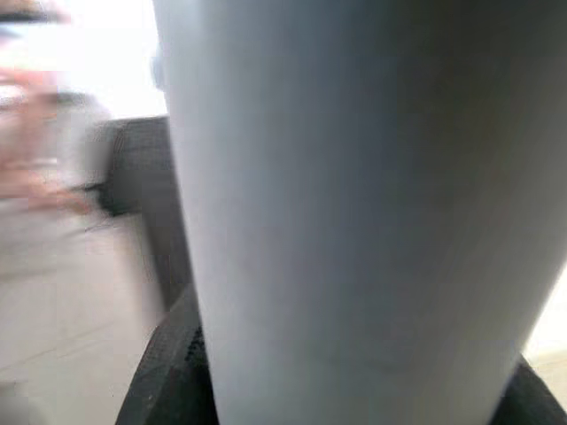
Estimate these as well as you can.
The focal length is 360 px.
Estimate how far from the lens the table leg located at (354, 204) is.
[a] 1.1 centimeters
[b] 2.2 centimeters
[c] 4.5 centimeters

c

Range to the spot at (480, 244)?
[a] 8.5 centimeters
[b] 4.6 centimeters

b

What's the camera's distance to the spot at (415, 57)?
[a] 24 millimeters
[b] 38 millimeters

b

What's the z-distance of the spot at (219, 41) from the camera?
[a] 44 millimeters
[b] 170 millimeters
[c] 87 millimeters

a

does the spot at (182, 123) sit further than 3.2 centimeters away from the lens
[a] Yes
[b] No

a

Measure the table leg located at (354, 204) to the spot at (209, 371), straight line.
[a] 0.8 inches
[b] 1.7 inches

b

